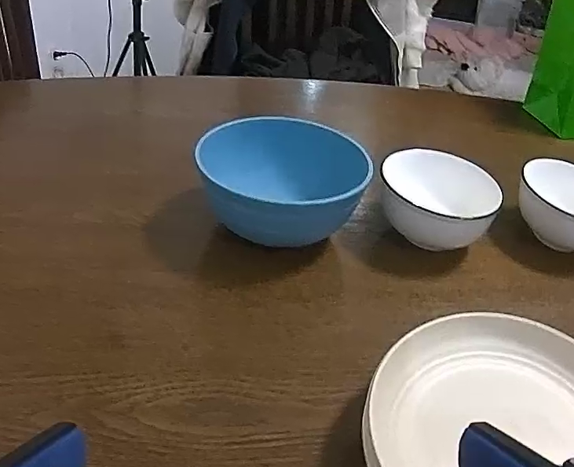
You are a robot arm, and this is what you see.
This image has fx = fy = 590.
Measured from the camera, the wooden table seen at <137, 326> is 41.6 centimeters away.
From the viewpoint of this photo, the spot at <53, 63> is 160.7 centimeters away.
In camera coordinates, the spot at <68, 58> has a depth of 164.5 centimeters.
